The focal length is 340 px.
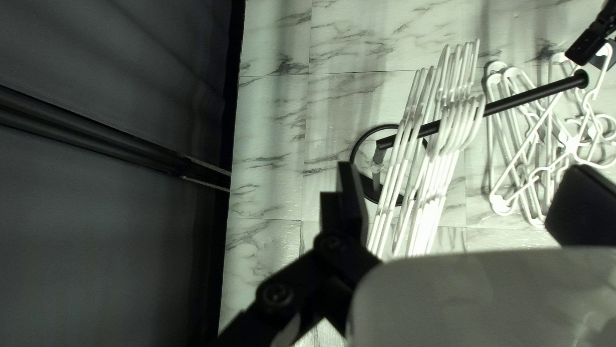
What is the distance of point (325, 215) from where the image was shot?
0.128m

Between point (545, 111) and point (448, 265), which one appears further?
point (545, 111)

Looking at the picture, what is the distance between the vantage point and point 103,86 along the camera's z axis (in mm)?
551

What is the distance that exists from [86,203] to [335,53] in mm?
540

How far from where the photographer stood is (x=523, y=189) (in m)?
0.622

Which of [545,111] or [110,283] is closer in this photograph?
[110,283]

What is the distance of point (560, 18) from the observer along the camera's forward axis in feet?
2.176

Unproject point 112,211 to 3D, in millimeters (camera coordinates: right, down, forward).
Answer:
(-324, 48, 581)

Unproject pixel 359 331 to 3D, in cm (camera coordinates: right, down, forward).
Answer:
(1.1, 3.1, 7.4)

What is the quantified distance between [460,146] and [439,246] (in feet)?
1.136

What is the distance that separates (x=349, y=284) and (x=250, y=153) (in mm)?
669

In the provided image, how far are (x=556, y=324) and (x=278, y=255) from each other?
652 millimetres

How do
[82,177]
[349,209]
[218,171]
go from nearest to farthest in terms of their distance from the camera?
1. [349,209]
2. [82,177]
3. [218,171]

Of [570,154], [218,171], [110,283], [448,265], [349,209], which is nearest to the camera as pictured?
[448,265]

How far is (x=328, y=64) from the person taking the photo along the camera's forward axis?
0.744m

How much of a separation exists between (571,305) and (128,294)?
2.206 ft

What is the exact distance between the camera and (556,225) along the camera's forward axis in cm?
14.7

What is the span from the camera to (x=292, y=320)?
97 millimetres

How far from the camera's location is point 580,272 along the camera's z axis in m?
0.078

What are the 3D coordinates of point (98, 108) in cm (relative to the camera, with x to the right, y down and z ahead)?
(-32.3, -11.4, 54.2)

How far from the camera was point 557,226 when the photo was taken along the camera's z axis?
0.482 feet

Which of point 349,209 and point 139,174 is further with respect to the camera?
point 139,174

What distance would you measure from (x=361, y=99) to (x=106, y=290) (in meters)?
0.571
